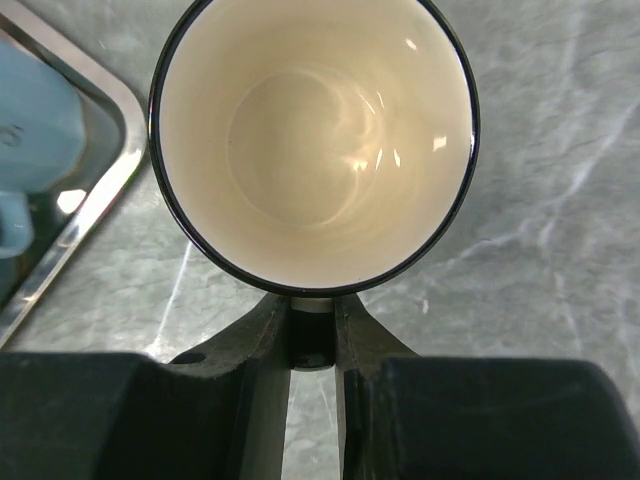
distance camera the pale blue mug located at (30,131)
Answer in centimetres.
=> It's 19.5 cm away.
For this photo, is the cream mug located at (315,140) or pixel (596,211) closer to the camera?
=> The cream mug located at (315,140) is nearer.
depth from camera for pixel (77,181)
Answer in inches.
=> Close to 9.4 in.
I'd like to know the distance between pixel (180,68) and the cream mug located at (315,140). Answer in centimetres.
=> I get 4.6 cm.
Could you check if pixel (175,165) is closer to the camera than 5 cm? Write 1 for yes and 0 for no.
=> 0
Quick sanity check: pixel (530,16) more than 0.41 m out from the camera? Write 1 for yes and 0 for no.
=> 0
